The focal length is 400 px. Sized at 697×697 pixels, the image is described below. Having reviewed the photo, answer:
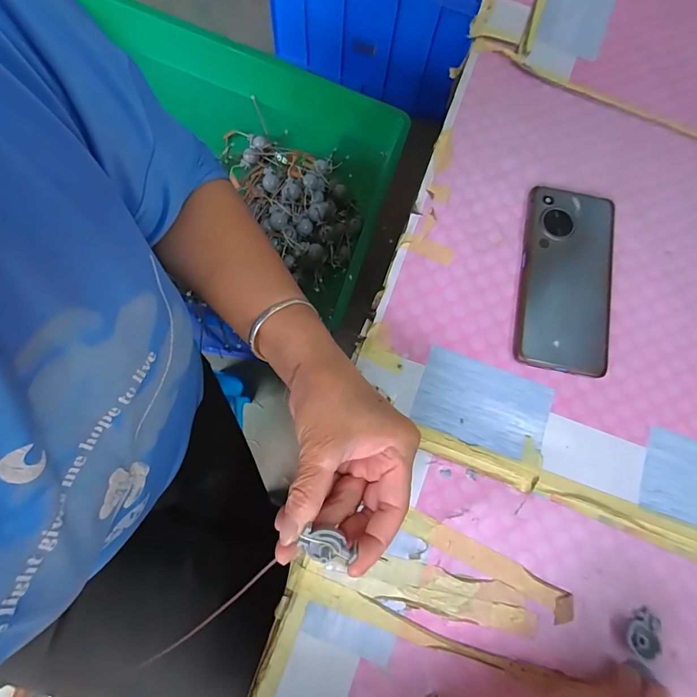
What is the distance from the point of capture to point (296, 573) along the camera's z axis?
30.1cm

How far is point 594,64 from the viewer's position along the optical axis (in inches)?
16.18

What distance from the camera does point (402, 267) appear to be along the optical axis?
354 millimetres

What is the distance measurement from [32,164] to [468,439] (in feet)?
1.032

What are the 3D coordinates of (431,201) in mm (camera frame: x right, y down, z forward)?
(76, -134, 367)

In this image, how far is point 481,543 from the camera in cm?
30.3

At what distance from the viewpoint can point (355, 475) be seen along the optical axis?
0.910 ft

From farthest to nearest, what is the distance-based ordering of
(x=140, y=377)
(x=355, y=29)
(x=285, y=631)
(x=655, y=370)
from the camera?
(x=355, y=29), (x=655, y=370), (x=285, y=631), (x=140, y=377)

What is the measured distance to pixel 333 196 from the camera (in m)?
0.626

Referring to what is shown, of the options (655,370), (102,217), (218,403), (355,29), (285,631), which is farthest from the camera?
(355,29)

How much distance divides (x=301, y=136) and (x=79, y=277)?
0.596 m

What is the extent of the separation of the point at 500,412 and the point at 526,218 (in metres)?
0.178

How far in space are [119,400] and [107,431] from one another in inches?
0.84

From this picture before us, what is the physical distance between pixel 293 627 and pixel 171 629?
158 mm

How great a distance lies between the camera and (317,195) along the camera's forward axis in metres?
0.595

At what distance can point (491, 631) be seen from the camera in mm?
290

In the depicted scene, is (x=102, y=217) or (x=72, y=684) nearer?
(x=102, y=217)

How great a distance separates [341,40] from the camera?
1112 mm

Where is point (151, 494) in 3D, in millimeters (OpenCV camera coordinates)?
(-169, 125, 343)

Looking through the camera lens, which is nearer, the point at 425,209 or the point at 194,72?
the point at 425,209

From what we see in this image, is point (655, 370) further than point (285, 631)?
Yes

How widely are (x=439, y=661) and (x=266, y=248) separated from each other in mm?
341

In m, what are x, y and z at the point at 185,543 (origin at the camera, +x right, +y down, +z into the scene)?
(-0.166, 0.199, 0.408)
